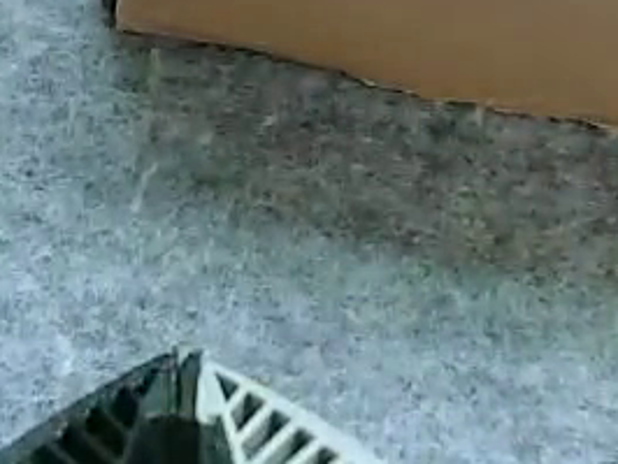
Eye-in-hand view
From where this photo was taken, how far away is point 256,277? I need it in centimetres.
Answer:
Roughly 18.1cm.
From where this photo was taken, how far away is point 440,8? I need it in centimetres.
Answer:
Roughly 17.7cm.
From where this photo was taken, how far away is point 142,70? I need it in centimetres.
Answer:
Roughly 19.2cm.
